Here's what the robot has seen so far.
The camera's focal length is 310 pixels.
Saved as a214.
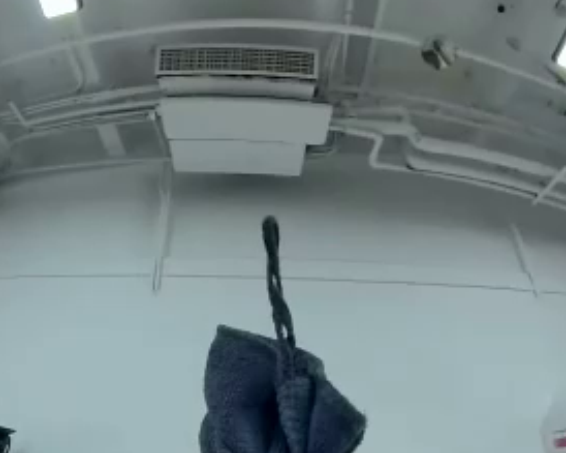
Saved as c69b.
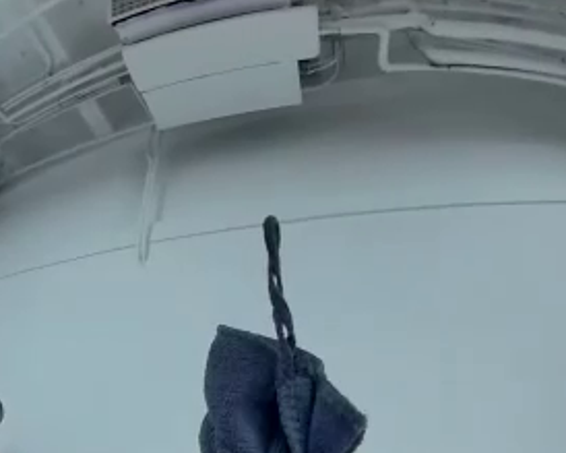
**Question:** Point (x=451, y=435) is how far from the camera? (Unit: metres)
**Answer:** 0.79 m.

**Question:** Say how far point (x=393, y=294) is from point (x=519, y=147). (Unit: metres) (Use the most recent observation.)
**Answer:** 1.32 m.

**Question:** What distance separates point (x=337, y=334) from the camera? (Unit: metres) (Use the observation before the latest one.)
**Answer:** 1.63 m.

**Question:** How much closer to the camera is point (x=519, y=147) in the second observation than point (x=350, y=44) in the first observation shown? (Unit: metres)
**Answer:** 0.41 m.

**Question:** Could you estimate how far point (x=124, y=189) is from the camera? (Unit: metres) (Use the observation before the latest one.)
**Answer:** 2.28 m.

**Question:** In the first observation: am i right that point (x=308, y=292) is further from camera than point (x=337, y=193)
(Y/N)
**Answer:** N.

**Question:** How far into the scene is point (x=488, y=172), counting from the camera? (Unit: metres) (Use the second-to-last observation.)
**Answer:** 2.00 m.

